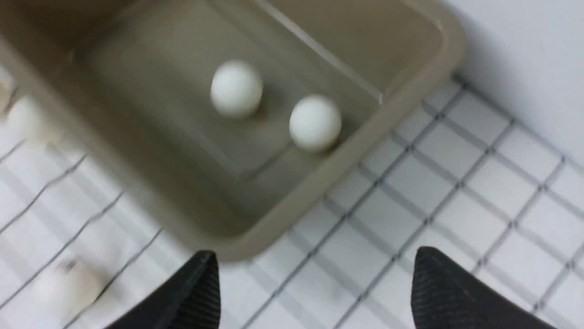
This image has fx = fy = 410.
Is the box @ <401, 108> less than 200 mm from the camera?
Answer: no
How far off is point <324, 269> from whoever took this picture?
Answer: ~32.9 cm
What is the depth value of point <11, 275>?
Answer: ~31.3 cm
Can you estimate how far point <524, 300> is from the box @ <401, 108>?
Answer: ~19.4 cm
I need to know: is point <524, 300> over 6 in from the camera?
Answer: yes
